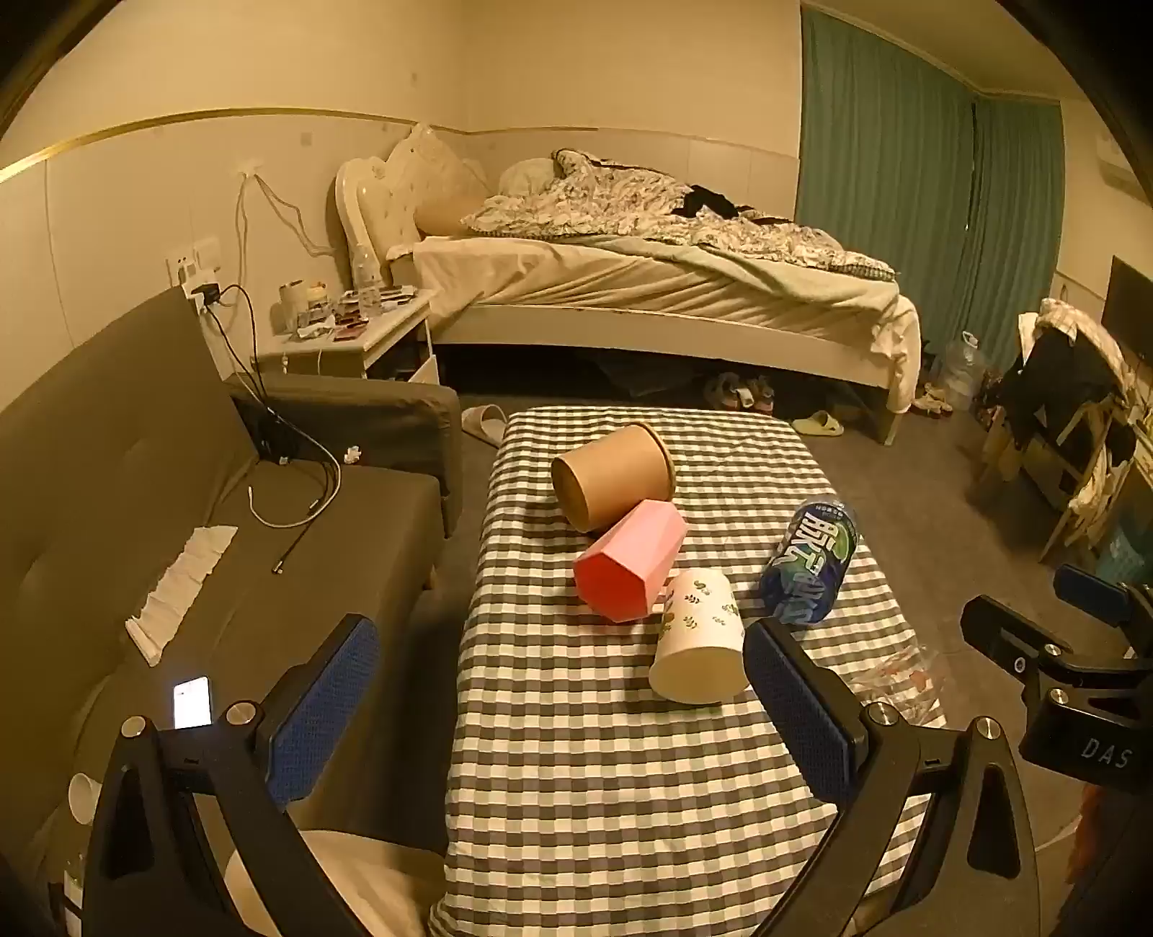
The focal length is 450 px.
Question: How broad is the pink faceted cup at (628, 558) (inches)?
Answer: 2.3 in

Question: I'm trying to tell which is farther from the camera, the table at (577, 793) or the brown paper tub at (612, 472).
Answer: the brown paper tub

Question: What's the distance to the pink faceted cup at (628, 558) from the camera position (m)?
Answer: 0.306 m

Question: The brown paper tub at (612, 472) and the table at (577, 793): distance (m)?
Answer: 0.250 m

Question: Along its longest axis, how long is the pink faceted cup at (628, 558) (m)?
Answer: 0.105 m

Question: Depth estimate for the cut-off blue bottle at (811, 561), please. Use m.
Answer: 0.294 m

